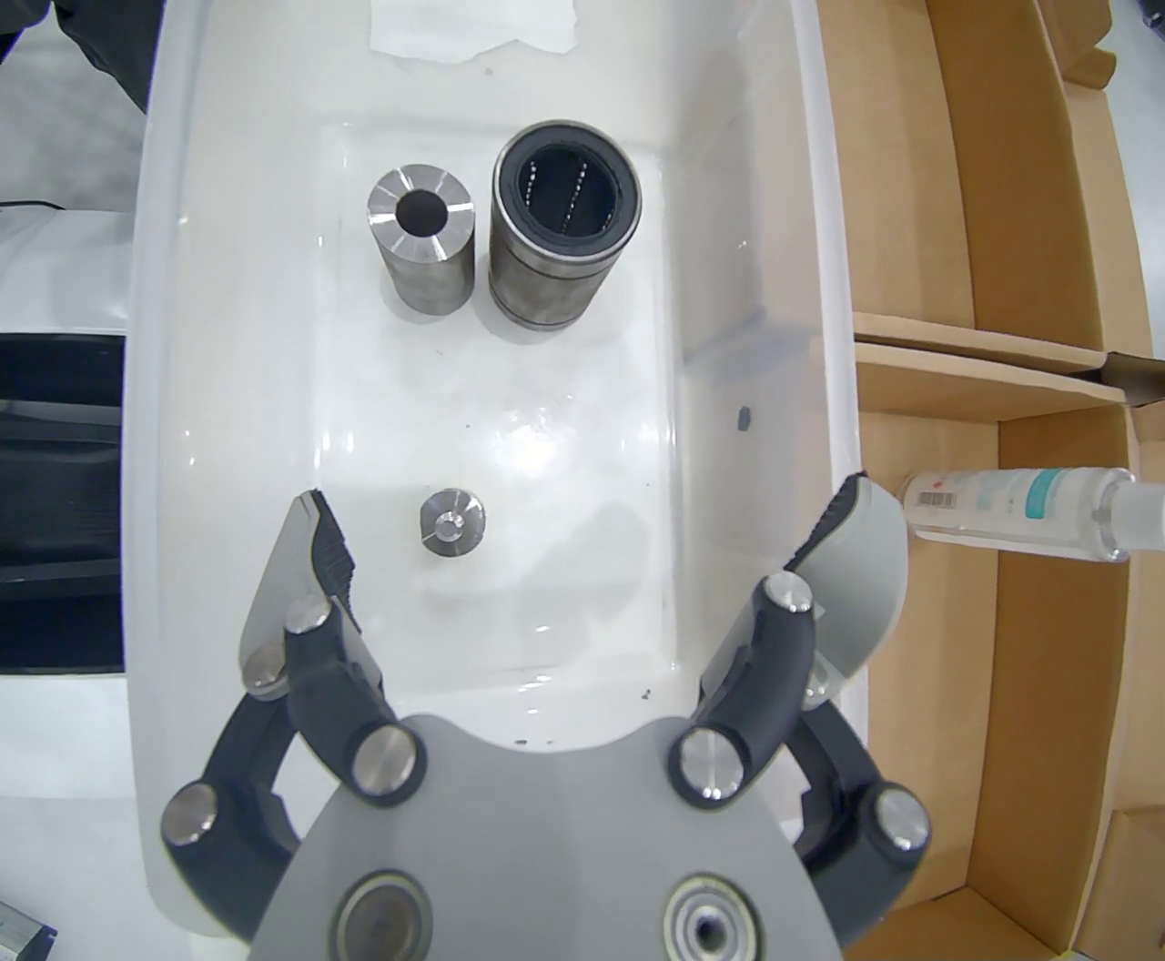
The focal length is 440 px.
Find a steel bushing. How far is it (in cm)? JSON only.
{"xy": [420, 234], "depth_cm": 16.6}
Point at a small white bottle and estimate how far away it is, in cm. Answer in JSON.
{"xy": [1018, 507], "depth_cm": 18.2}
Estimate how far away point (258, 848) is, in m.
0.061
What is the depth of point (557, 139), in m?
0.145
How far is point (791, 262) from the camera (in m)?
0.143
